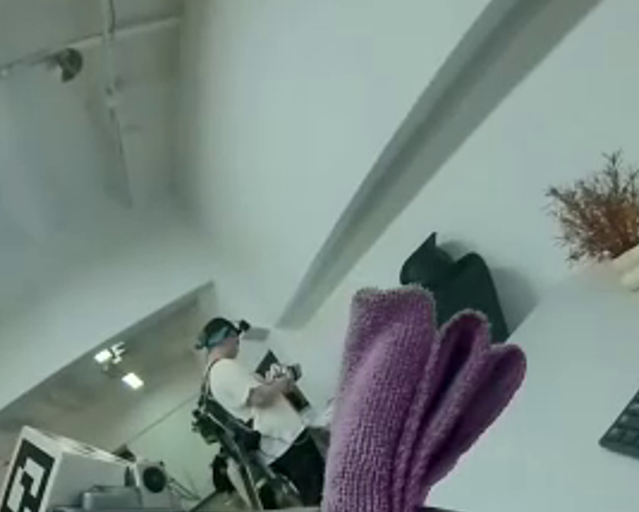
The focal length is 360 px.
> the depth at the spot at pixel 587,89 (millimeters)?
795 mm
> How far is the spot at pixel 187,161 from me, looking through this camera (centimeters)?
292.7 cm
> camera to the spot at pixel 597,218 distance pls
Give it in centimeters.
57.6 cm
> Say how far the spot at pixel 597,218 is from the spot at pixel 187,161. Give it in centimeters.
291.4 cm
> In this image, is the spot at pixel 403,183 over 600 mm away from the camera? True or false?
True
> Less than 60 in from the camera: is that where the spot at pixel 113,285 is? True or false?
False
